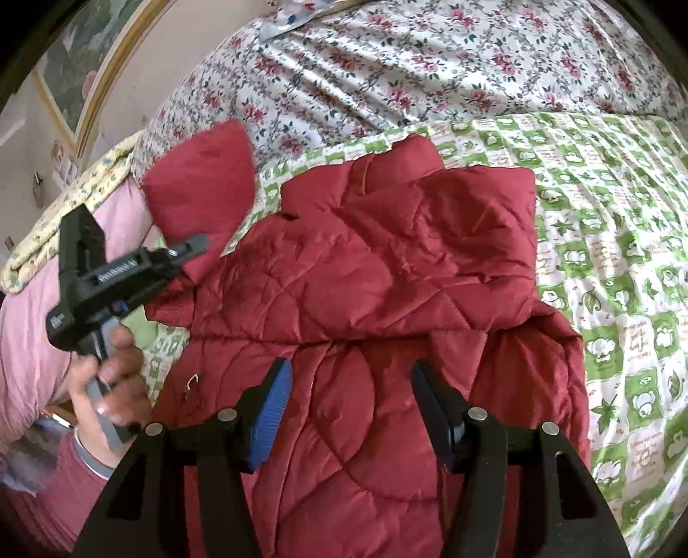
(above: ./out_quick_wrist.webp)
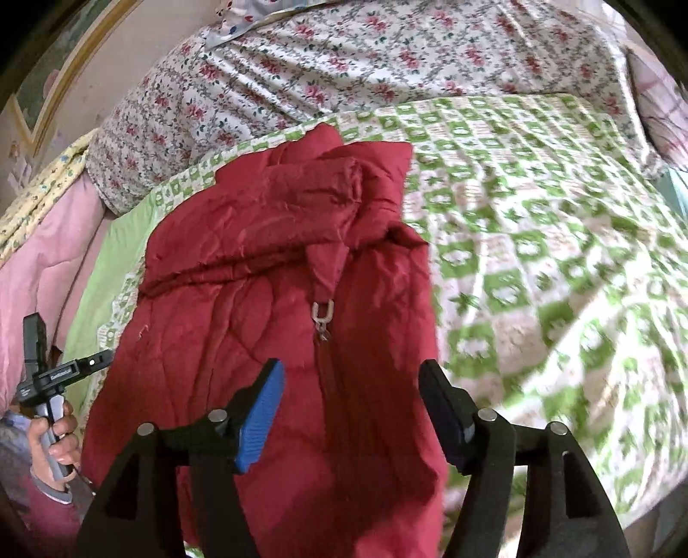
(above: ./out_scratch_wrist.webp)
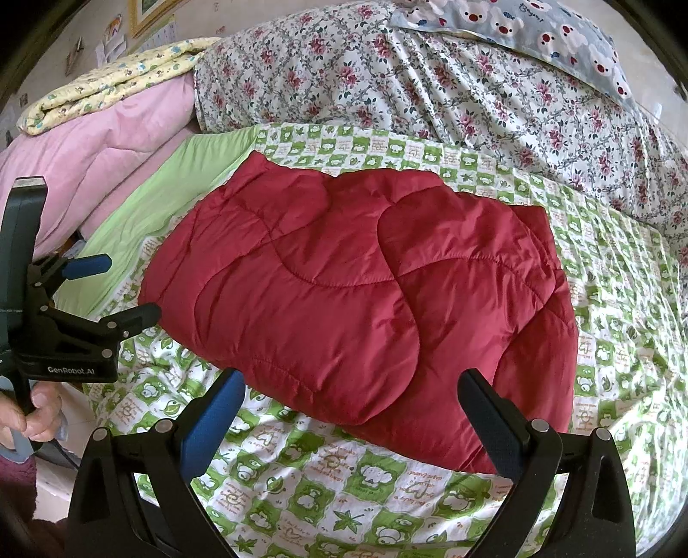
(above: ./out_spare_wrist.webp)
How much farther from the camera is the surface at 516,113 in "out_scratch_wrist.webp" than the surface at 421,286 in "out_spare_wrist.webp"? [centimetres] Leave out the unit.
14.3
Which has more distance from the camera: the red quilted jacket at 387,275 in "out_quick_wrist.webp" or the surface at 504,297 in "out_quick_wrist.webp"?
red quilted jacket at 387,275 in "out_quick_wrist.webp"
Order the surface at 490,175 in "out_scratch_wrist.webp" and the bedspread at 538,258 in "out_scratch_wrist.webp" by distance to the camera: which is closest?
bedspread at 538,258 in "out_scratch_wrist.webp"
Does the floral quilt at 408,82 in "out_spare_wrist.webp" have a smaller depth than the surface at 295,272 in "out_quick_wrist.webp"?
no
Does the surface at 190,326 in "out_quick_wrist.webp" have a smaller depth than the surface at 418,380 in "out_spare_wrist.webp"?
no
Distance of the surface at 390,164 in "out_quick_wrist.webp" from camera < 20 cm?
no
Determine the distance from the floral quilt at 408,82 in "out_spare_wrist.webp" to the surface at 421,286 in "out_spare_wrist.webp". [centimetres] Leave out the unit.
49.6
